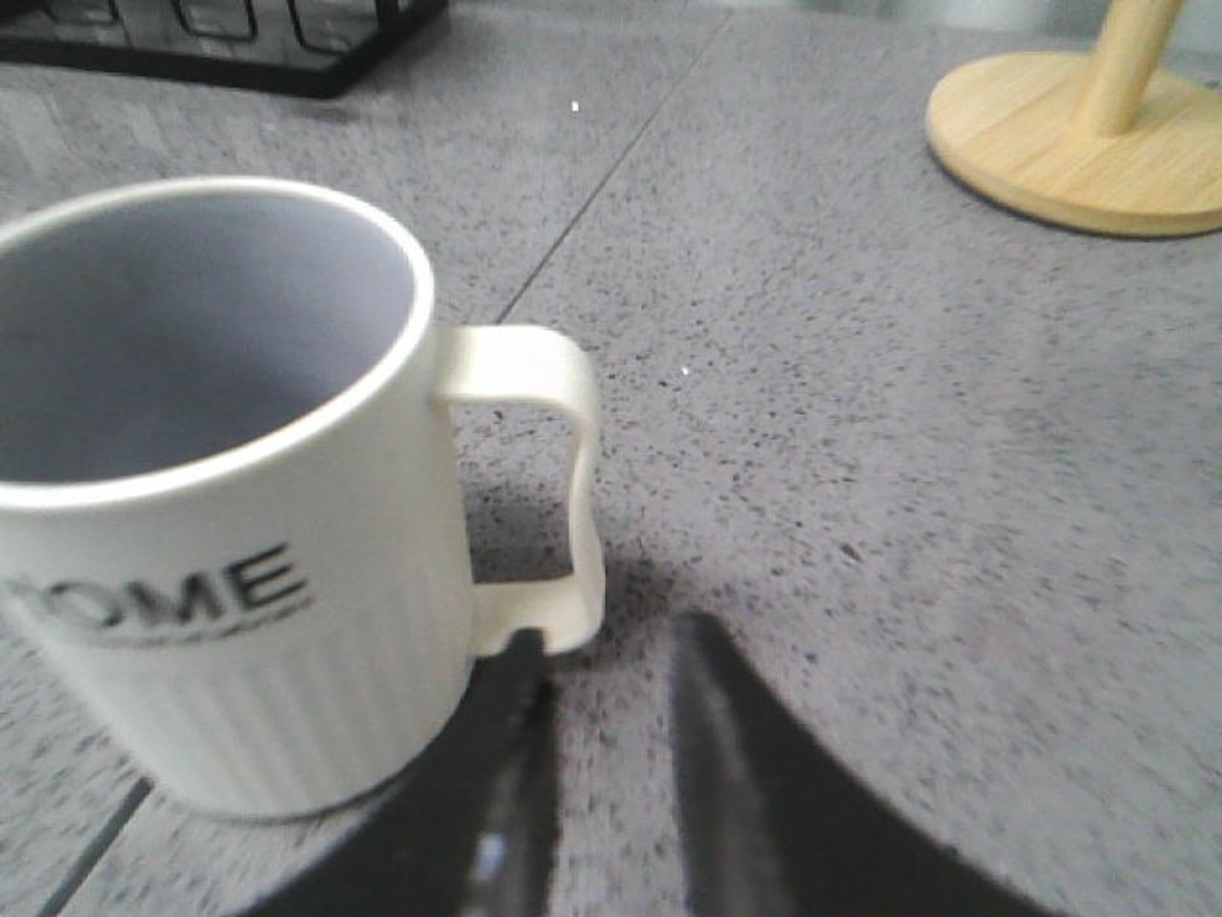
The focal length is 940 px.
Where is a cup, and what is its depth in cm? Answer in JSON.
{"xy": [235, 562], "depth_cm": 12.7}
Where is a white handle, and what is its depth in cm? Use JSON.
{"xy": [527, 363], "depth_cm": 14.8}
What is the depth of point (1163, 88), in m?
0.388
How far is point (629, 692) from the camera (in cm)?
20.1
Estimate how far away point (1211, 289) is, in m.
0.307
